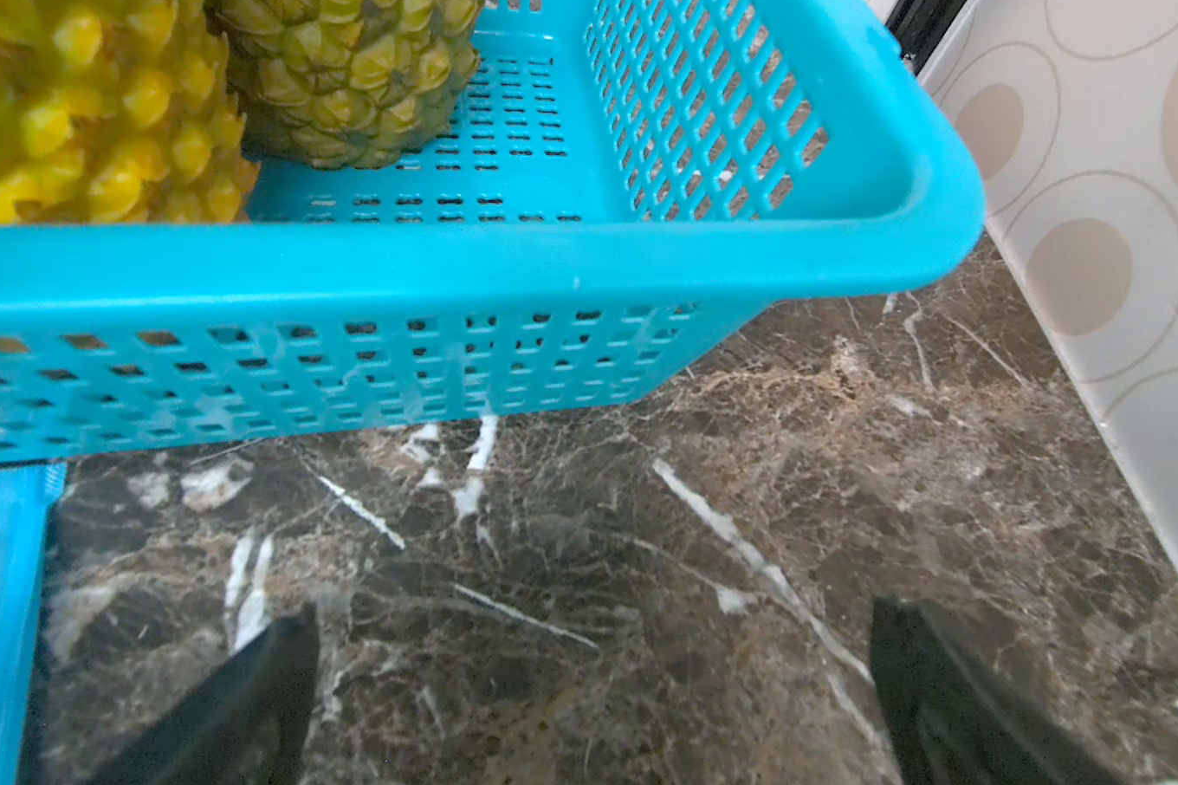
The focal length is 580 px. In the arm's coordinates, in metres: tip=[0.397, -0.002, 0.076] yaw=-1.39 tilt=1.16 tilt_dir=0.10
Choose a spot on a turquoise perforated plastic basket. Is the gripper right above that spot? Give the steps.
Turquoise perforated plastic basket: at (700, 153)
Spot straight below the gripper: (550, 702)
Error right in the picture ≈ 0.033 m
Error up in the picture ≈ 0.134 m
Picture right, in the arm's axes = (cos(yaw), sin(yaw)) = (cos(-1.39), sin(-1.39)) = (0.180, -0.984)
Picture up, in the arm's axes = (-sin(yaw), cos(yaw)) = (0.984, 0.180)
Move = error right * picture right + error up * picture up = 0.033 * (0.180, -0.984) + 0.134 * (0.984, 0.180) = (0.138, -0.008) m
New position = tip + move = (0.397, -0.002) + (0.138, -0.008) = (0.535, -0.010) m
Length of the move = sqrt(0.138^2 + (-0.008)^2) = 0.138 m
Lined up (within 0.02 m)? 0.138 >= 0.02, so no
